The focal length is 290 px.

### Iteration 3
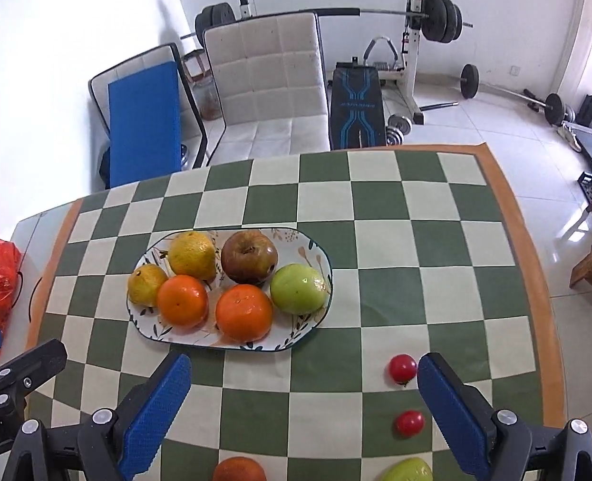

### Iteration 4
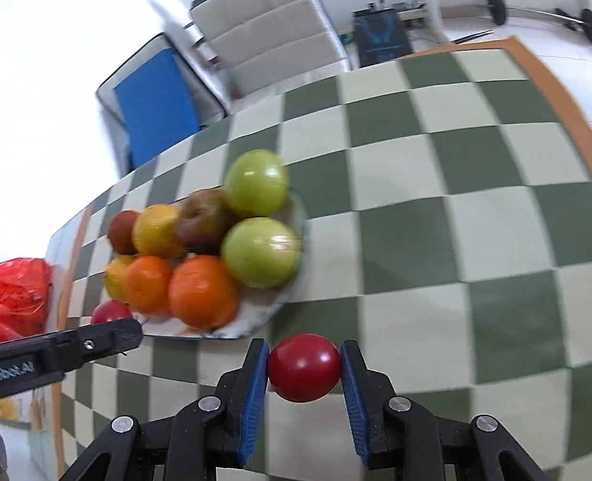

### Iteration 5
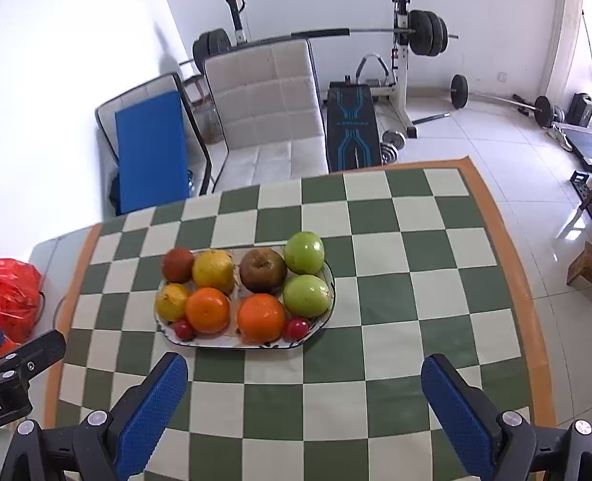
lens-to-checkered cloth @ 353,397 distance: 32 cm
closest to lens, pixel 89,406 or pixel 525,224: Pixel 89,406
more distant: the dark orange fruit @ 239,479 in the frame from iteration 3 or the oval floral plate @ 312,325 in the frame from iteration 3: The oval floral plate
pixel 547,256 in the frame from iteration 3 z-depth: 105 cm
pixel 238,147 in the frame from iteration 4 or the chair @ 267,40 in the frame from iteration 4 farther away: The chair @ 267,40 in the frame from iteration 4
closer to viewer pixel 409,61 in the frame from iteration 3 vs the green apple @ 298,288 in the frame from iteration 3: The green apple @ 298,288 in the frame from iteration 3
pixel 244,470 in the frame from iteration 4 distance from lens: 19 cm
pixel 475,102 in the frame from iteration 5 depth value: 198 cm
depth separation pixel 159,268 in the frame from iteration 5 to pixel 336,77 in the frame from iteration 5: 146 cm
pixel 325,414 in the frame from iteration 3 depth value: 27 cm
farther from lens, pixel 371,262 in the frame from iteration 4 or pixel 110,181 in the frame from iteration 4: Pixel 110,181 in the frame from iteration 4
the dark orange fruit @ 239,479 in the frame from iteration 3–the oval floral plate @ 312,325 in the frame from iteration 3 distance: 18 cm
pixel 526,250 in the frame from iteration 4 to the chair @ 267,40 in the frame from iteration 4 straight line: 97 cm
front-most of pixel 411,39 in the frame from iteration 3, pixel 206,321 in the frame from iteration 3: Pixel 206,321 in the frame from iteration 3
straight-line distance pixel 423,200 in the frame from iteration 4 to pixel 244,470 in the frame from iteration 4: 28 cm
